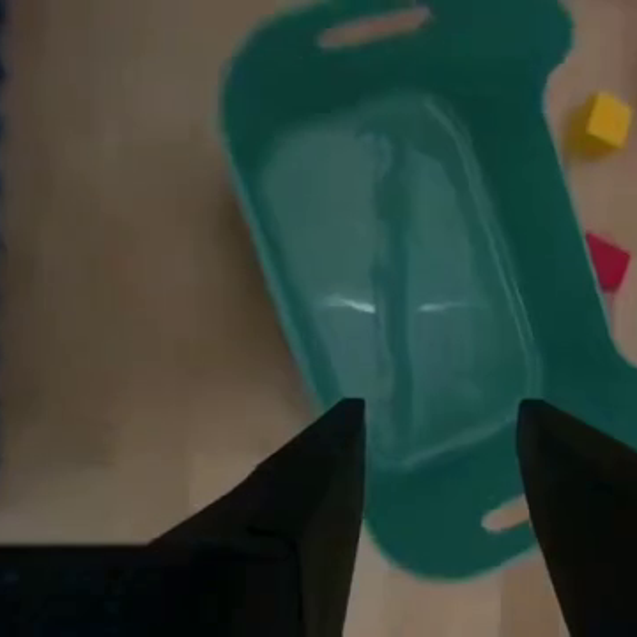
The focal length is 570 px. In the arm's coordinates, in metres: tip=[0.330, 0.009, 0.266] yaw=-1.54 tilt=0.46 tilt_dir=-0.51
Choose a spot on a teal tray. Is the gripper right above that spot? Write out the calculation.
Teal tray: pixel (406, 266)
Where the gripper would land: (305, 372)
Error right in the image ≈ 0.065 m
Error up in the image ≈ 0.069 m
Image right, in the arm's axes = (cos(yaw), sin(yaw)) = (cos(-1.54), sin(-1.54)) = (0.031, -1.000)
Image up, in the arm's axes = (-sin(yaw), cos(yaw)) = (1.000, 0.031)
Move = error right × image right + error up × image up = 0.065 × (0.031, -1.000) + 0.069 × (1.000, 0.031) = (0.071, -0.063) m
Goal = tip + move = (0.330, 0.009) + (0.071, -0.063) = (0.401, -0.054) m
Length of the move = √(0.071² + (-0.063)²) = 0.095 m
Lined up (within 0.02 m)? 0.095 ≥ 0.02, so no
